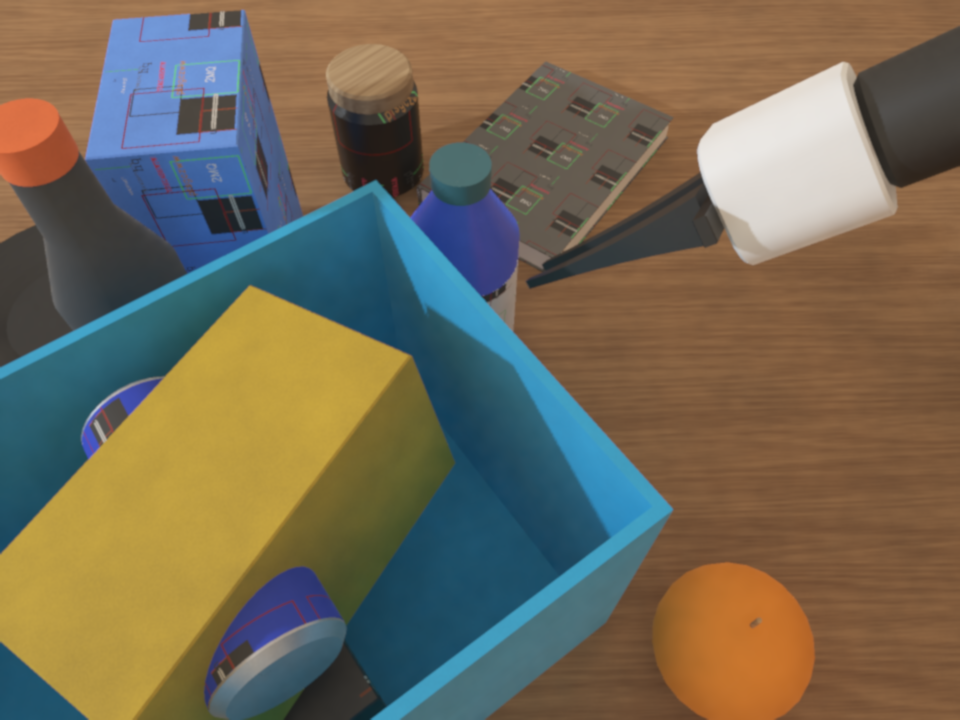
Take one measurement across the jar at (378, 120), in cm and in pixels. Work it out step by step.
Actual size ≈ 6.0 cm
Edge pixels: (332, 124), (419, 117)
Size in the image = sqrt((419 - 332)^2 + (124 - 117)^2) = 87 px
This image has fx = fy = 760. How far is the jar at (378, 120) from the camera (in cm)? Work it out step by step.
Distance from the camera = focal length * actual size / size in the image = 760 * 6.0 / 87 = 52.4 cm
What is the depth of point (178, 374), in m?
0.308
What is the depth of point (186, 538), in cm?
26.5
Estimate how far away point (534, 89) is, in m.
0.617
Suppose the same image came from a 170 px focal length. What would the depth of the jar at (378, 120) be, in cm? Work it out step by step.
Distance from the camera = focal length * actual size / size in the image = 170 * 6.0 / 87 = 11.7 cm
